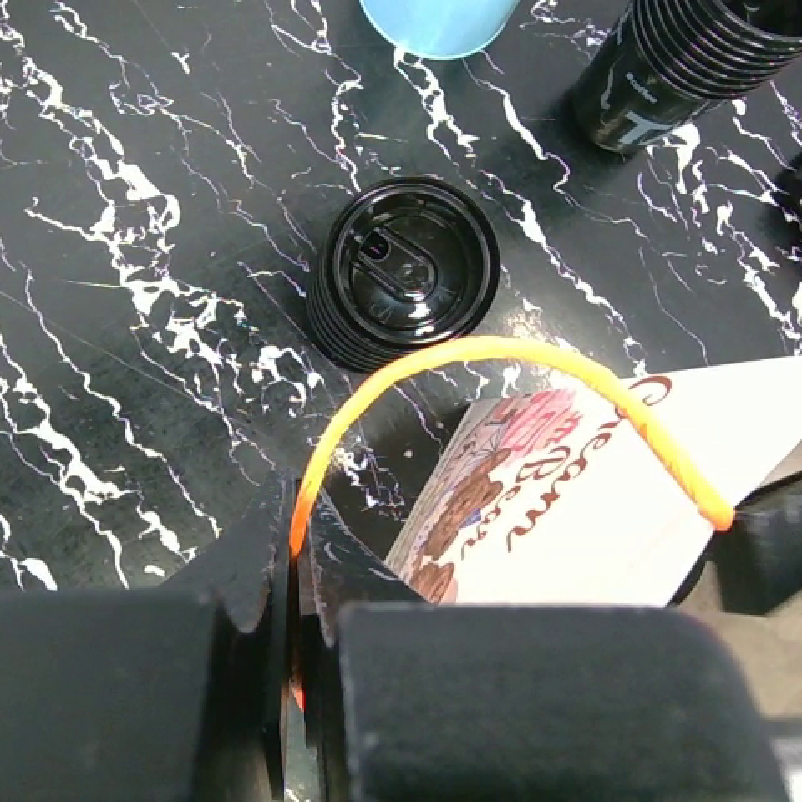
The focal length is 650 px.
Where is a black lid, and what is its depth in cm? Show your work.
Position in the image: (403, 283)
Endpoints: (307, 302), (491, 231)
Apparent span = √((491 − 307)² + (302 − 231)²) = 197 px
True span ≈ 10.2 cm
Depth = focal length × true span ÷ apparent span = 650 × 10.2 ÷ 197 = 33.7 cm
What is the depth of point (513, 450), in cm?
27.4
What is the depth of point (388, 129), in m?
0.417
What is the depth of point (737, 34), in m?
0.298
